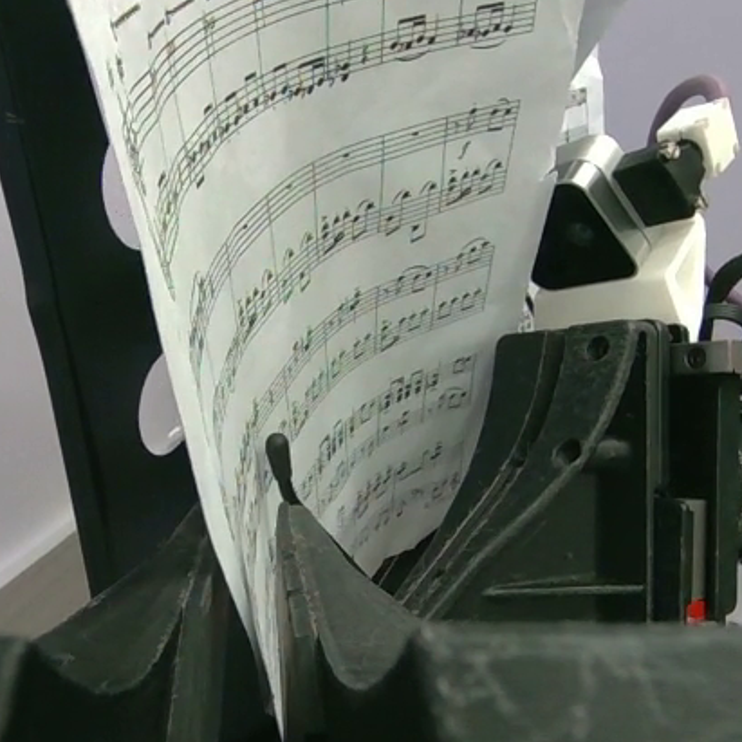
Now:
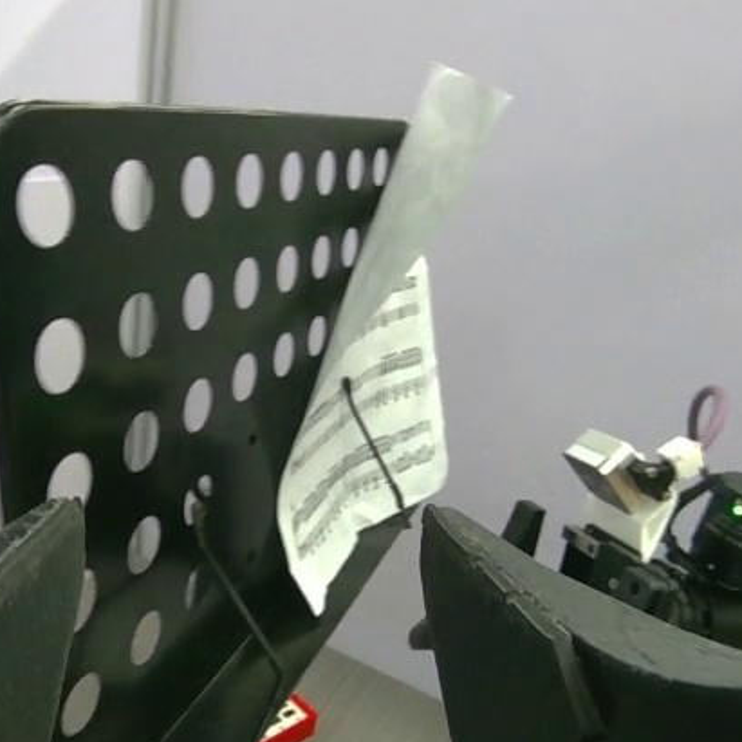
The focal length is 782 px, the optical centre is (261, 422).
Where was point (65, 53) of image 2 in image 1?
out of view
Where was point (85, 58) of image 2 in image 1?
out of view
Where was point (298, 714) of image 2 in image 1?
hidden
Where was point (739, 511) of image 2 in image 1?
moved
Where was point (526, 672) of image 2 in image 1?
on the gripper
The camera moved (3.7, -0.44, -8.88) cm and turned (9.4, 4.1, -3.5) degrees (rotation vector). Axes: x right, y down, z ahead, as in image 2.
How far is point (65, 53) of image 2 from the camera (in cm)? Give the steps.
Match in image 1: out of view, so can't triangulate
Depth by eye: about 87.2 cm
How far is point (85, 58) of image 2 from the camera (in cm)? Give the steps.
Match in image 1: out of view, so can't triangulate
Depth by eye: about 90.2 cm
